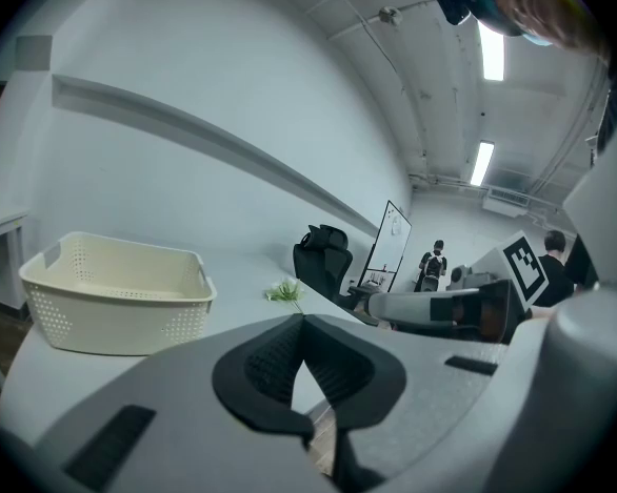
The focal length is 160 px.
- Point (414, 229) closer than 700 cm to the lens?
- Yes.
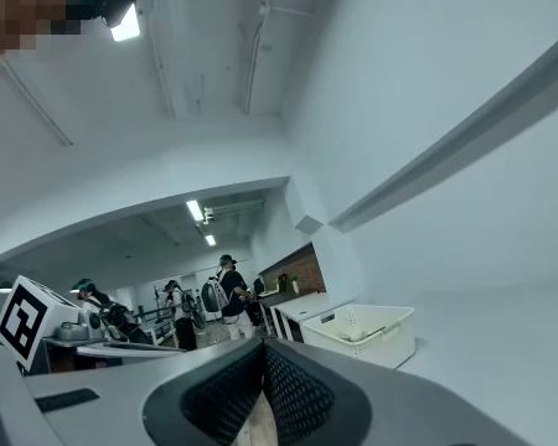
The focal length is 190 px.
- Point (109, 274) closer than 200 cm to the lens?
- No.
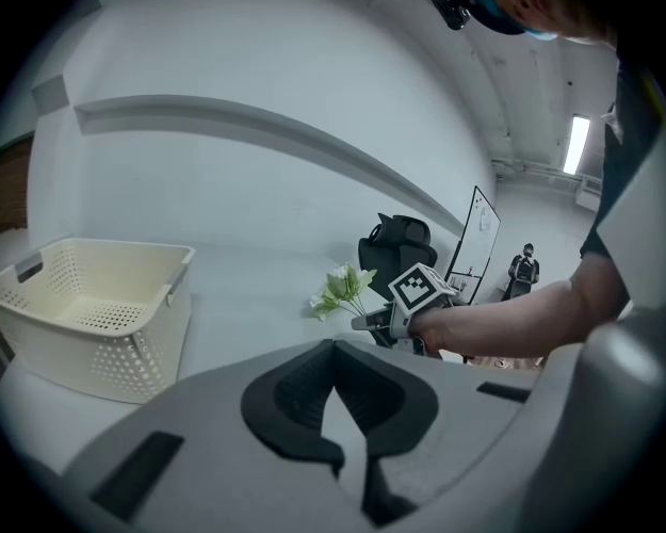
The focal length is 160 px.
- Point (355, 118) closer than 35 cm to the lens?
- No.
